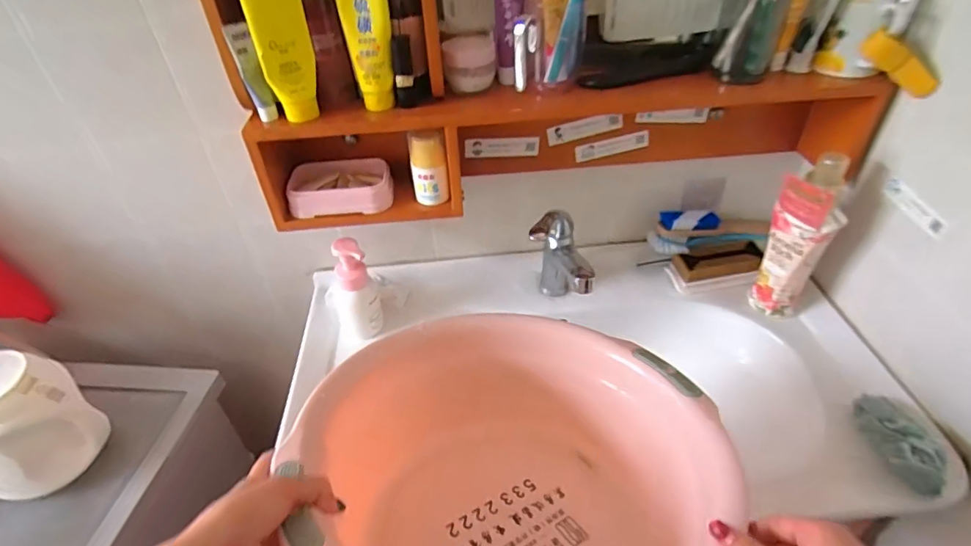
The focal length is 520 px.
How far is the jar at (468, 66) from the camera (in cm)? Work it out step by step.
Edge pixels: (468, 34), (468, 93)
Actual size ≈ 7.2 cm
Size in the image = 93 − 34 = 59 px
Distance from the camera = focal length × actual size / size in the image = 520 × 7.2 / 59 = 63.5 cm
